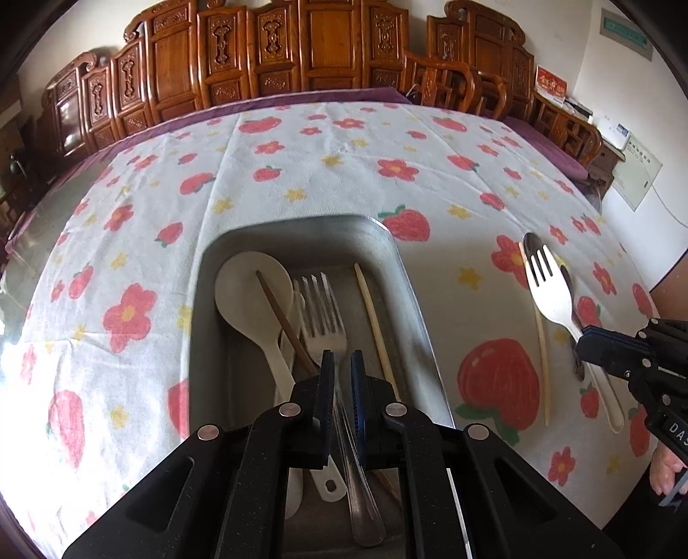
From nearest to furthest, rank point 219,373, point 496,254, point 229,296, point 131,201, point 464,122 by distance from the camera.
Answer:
point 219,373
point 229,296
point 496,254
point 131,201
point 464,122

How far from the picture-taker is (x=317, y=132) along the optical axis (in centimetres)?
36.4

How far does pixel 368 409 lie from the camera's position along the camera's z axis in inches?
3.24

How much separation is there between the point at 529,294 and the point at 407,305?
0.513 ft

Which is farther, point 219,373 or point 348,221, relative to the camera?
point 348,221

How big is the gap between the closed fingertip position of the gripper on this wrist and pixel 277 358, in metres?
0.046

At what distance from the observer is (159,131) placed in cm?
71.4

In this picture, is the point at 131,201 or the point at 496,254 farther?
the point at 131,201

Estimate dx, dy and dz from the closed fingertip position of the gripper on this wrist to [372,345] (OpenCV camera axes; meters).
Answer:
(0.020, 0.001, 0.047)

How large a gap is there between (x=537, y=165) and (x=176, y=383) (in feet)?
2.161

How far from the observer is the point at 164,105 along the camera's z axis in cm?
75.4

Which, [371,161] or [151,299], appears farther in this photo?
[371,161]

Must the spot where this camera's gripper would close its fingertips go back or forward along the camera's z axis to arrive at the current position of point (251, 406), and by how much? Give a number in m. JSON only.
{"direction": "forward", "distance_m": 0.020}

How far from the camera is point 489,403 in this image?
155 mm

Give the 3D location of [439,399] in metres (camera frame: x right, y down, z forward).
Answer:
(0.046, 0.051, 0.114)

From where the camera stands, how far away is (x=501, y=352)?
17.7 cm

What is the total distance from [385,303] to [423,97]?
0.992 m

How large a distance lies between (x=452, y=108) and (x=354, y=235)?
80.2 centimetres

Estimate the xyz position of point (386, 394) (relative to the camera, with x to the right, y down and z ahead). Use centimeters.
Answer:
(1.6, 3.7, 9.1)

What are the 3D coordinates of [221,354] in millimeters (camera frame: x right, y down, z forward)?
(-78, 40, 154)

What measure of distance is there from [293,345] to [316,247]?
0.237 feet

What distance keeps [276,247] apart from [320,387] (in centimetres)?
11.6

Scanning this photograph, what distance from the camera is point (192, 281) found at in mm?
202

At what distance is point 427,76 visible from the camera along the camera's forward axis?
70.0 cm

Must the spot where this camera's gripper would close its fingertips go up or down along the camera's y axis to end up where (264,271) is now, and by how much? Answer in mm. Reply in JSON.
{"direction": "up", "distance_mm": 49}

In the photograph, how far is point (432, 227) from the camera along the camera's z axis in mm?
248

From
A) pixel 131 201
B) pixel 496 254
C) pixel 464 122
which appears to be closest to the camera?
pixel 496 254
